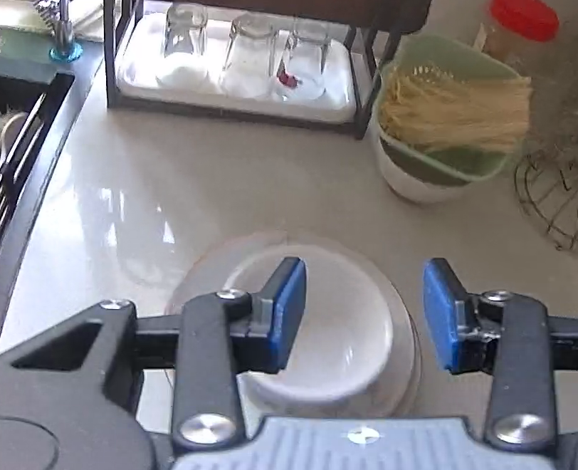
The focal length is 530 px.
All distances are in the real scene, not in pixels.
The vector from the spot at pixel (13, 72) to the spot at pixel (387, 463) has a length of 0.662 m.
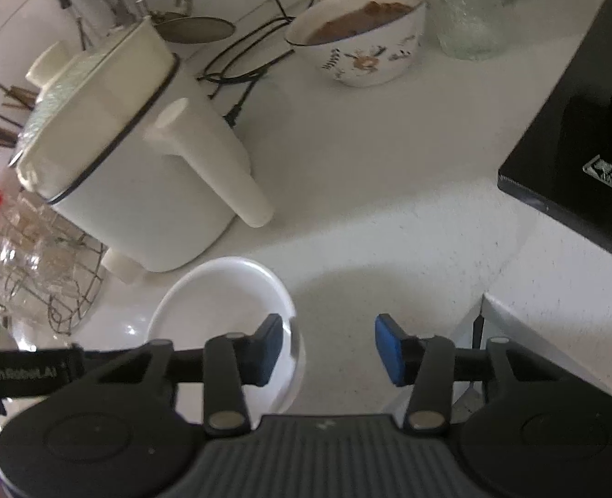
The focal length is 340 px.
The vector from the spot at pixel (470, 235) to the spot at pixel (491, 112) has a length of 0.125 m.
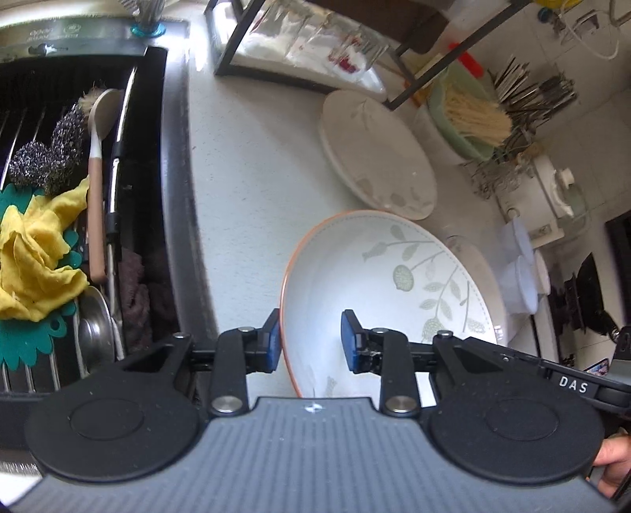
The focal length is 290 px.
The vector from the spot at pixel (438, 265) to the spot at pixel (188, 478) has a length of 0.222 m.
